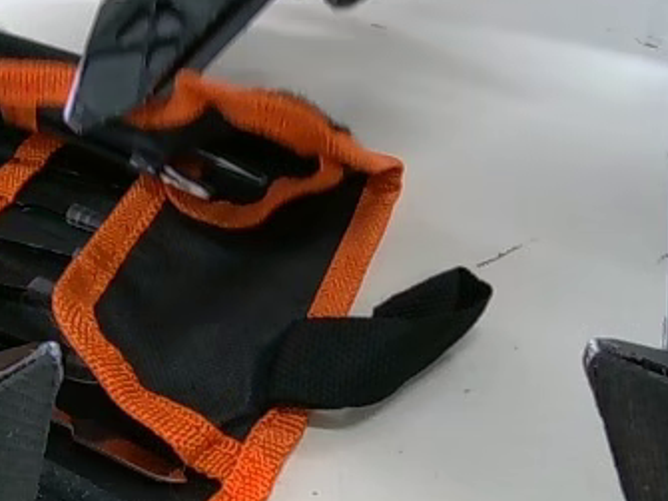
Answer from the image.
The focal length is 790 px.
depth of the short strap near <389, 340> Estimated at 177 mm.
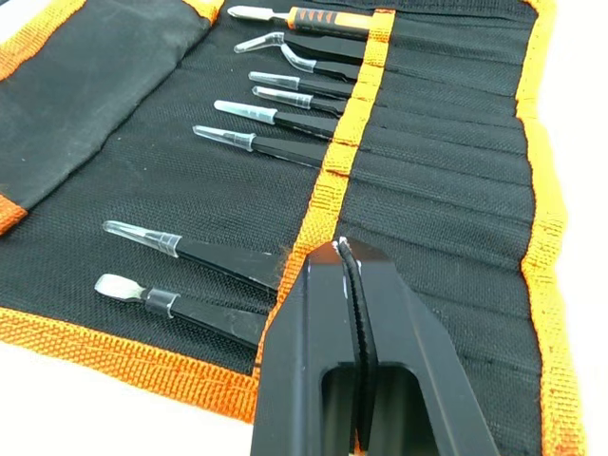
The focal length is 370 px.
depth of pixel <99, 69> Estimated at 152 mm.
